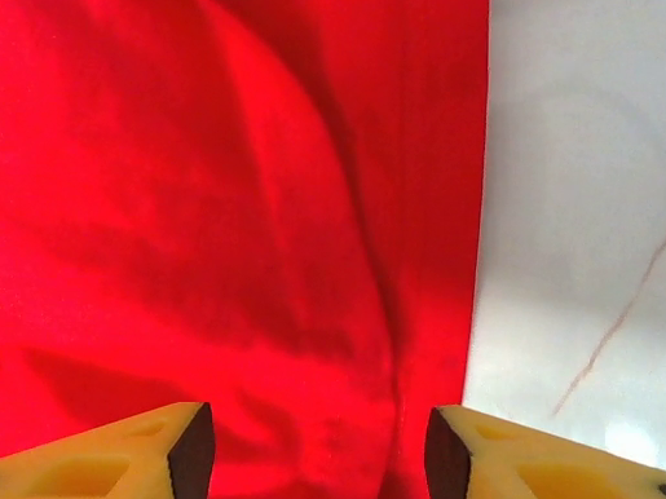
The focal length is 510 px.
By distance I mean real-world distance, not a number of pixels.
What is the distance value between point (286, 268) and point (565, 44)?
81 millimetres

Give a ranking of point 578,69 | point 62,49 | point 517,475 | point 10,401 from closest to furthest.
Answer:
point 517,475 → point 578,69 → point 62,49 → point 10,401

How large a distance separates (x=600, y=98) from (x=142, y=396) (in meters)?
0.14

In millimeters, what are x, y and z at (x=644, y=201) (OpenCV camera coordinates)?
(66, -10, 110)

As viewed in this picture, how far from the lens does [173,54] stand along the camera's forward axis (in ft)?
0.41

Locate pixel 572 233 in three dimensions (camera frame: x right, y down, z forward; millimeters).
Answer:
(53, -4, 115)

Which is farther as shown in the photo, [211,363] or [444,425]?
[211,363]

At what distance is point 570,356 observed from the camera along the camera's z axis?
0.391 feet

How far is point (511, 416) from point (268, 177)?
3.28 inches

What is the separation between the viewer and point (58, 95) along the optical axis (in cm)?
13.5

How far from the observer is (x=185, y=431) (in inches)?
3.04

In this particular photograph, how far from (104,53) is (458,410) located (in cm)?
11.9

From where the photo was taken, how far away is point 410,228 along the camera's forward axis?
12.2 cm

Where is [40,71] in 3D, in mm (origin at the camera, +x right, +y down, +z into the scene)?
(-81, -49, 136)

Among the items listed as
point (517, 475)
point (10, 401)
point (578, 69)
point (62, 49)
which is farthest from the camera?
point (10, 401)

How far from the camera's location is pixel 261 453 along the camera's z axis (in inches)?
5.56

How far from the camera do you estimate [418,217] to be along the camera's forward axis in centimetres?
12.1

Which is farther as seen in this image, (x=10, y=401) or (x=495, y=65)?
(x=10, y=401)

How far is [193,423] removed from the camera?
3.18 inches

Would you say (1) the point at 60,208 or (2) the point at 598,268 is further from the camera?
(1) the point at 60,208

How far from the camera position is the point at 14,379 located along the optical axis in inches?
6.22

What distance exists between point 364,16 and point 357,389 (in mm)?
90

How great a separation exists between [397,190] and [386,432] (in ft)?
0.20
